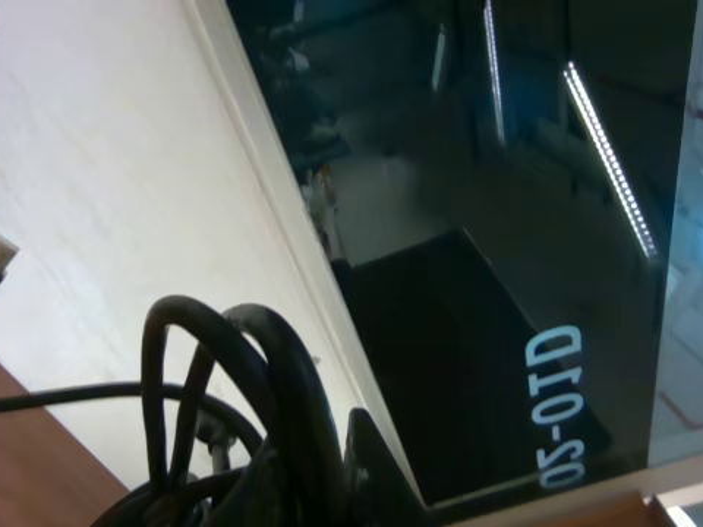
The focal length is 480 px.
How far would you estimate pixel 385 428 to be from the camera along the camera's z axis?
72.2 cm

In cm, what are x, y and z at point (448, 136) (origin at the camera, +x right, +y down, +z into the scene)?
(10.1, -13.2, 50.1)

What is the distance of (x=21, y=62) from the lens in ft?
1.229

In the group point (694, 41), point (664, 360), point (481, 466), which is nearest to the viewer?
point (694, 41)

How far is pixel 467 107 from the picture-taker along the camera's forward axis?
0.488 m

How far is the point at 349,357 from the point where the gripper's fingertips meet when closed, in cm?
52.9

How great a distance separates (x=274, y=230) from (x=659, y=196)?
460 millimetres

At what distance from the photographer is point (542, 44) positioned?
46.7 cm

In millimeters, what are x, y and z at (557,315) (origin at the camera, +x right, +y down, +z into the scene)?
(281, 71, 660)

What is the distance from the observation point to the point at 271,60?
42.7 cm

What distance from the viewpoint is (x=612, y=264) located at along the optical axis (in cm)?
62.4

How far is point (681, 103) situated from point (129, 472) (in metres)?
0.829

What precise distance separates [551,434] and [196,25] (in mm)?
786

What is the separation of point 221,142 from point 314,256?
0.158 meters

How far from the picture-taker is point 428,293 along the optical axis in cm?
60.8

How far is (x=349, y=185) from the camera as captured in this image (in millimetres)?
511

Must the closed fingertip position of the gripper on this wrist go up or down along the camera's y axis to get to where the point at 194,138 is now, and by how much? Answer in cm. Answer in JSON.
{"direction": "up", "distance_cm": 14.9}

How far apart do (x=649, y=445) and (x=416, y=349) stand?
0.533 metres

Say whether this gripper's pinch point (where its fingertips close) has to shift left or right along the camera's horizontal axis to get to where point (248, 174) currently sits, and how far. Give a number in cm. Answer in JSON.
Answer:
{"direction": "left", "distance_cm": 9.6}

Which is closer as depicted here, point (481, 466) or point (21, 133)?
point (21, 133)

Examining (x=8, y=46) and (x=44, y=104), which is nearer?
(x=8, y=46)

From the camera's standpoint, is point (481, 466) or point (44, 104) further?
point (481, 466)

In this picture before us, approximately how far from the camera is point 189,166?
0.442 m

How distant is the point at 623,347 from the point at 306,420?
0.765 m

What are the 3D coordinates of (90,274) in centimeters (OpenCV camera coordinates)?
(-27.3, 1.1, 48.5)

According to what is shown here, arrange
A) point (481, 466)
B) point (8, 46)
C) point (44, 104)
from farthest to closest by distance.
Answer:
point (481, 466) > point (44, 104) > point (8, 46)

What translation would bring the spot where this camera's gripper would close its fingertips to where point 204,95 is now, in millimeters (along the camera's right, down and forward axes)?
(-125, -181, 317)
